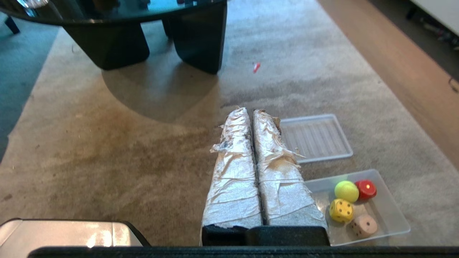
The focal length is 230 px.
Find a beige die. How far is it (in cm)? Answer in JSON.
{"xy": [364, 225], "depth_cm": 62.4}
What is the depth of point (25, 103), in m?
0.965
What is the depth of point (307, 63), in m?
1.083
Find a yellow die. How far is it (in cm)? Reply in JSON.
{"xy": [341, 210], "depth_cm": 64.5}
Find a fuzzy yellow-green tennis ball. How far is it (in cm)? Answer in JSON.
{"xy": [346, 190], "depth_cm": 67.2}
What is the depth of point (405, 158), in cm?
79.2
